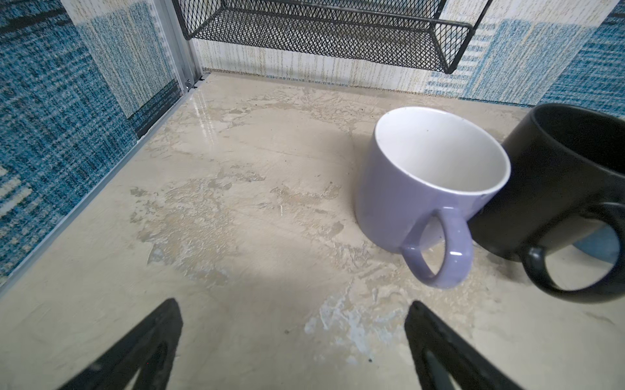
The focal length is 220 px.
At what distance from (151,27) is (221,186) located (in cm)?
29.7

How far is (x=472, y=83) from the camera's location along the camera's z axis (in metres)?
0.381

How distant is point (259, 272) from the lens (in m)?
0.177

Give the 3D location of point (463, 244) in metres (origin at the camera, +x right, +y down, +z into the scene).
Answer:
(0.089, 0.029, 0.118)

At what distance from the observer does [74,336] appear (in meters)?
0.145

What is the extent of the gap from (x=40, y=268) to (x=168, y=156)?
0.137 meters

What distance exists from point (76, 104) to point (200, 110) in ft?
0.434

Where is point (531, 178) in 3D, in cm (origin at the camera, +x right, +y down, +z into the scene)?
(16.1, -0.6, 15.2)

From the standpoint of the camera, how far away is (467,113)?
0.343m

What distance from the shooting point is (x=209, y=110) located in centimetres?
32.2

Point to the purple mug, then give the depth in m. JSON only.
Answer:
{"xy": [405, 188], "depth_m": 0.134}

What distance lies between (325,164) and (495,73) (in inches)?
13.92

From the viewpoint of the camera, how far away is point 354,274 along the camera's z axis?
17.8 cm

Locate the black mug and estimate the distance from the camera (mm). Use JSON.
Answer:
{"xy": [548, 202], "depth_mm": 148}

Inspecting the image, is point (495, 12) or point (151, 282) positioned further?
point (495, 12)

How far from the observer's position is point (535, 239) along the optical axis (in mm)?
166

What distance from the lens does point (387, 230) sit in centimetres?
17.0

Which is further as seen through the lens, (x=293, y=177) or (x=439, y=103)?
(x=439, y=103)

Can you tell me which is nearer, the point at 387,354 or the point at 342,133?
the point at 387,354
